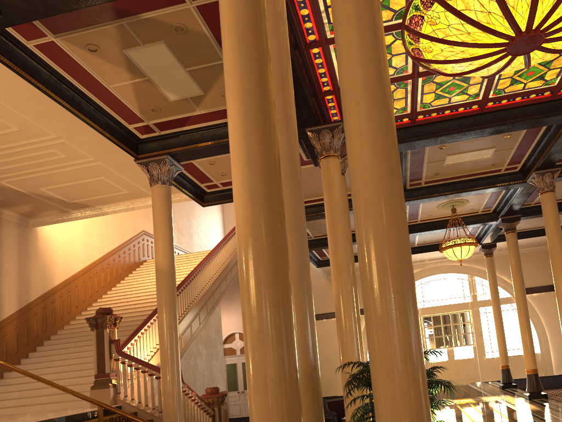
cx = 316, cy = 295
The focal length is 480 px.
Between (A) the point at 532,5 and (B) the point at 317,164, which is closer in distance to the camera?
(A) the point at 532,5

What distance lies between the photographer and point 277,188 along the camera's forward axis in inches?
129

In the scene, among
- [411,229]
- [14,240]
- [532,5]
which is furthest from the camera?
[411,229]

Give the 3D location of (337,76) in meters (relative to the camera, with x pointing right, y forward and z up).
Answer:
(0.24, 7.31, 3.36)

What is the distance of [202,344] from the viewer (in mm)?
12860

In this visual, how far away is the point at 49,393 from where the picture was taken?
985cm

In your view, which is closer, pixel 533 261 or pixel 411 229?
pixel 411 229

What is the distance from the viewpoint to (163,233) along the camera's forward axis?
28.2ft

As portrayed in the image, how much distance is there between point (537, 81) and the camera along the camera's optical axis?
8063 mm

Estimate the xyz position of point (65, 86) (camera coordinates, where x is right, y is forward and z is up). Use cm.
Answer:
(-363, 675, 296)

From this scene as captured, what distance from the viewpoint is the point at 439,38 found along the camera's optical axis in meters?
6.10

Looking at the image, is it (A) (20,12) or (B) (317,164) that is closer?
(A) (20,12)

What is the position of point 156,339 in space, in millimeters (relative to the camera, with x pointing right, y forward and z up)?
(-3534, 10455, -957)

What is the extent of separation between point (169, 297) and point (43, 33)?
423 centimetres

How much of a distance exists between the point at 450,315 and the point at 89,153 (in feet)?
61.9

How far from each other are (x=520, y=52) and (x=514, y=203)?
28.6 ft

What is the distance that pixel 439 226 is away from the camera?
16372mm

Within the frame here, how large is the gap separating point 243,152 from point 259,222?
1.69 feet

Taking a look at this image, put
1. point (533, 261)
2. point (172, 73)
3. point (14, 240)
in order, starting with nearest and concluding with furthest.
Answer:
point (172, 73) < point (14, 240) < point (533, 261)

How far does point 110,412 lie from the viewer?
811 cm

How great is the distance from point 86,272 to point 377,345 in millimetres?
13584

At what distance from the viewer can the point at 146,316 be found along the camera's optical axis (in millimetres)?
12690

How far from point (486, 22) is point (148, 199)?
877 cm
